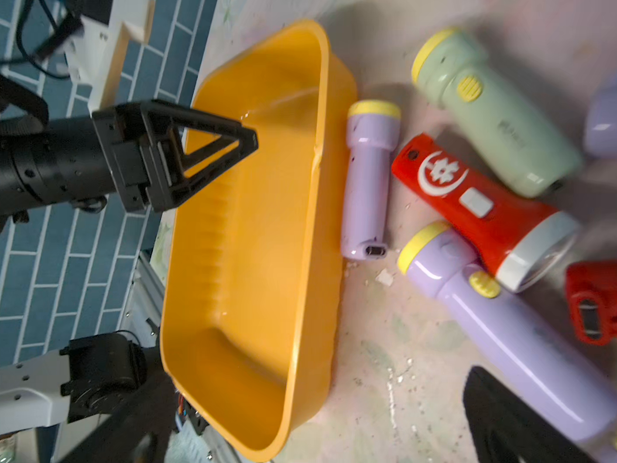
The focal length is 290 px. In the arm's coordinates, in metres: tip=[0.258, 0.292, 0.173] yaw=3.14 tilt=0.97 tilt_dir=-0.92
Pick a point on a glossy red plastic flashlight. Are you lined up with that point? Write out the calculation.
Glossy red plastic flashlight: pixel (519, 232)
Where the gripper would land if it went straight down: (464, 335)
Offset right in the picture ≈ 0.047 m
Offset up in the picture ≈ 0.057 m
Picture right, in the arm's axes = (cos(yaw), sin(yaw)) = (cos(3.14), sin(3.14)) = (-1.000, 0.002)
Picture up, in the arm's axes = (-sin(yaw), cos(yaw)) = (-0.002, -1.000)
Move = offset right · picture right + offset up · picture up = 0.047 · (-1.000, 0.002) + 0.057 · (-0.002, -1.000) = (-0.047, -0.057) m
Goal = tip + move = (0.258, 0.292) + (-0.047, -0.057) = (0.211, 0.235) m
Distance to move = √((-0.047)² + (-0.057)²) = 0.074 m
Lined up (within 0.02 m)? 0.074 ≥ 0.02, so no
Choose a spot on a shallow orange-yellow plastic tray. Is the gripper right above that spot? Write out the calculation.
Shallow orange-yellow plastic tray: pixel (248, 326)
Where the gripper would land if it went straight down: (464, 335)
Offset right in the picture ≈ -0.253 m
Offset up in the picture ≈ -0.011 m (measured parallel to the ground, though from here the point appears above the landing spot)
Picture right, in the arm's axes = (cos(yaw), sin(yaw)) = (cos(3.14), sin(3.14)) = (-1.000, 0.002)
Picture up, in the arm's axes = (-sin(yaw), cos(yaw)) = (-0.002, -1.000)
Move = offset right · picture right + offset up · picture up = -0.253 · (-1.000, 0.002) + (-0.011) · (-0.002, -1.000) = (0.253, 0.010) m
Goal = tip + move = (0.258, 0.292) + (0.253, 0.010) = (0.511, 0.302) m
Distance to move = √(0.253² + 0.010²) = 0.253 m
Lined up (within 0.02 m)? 0.253 ≥ 0.02, so no
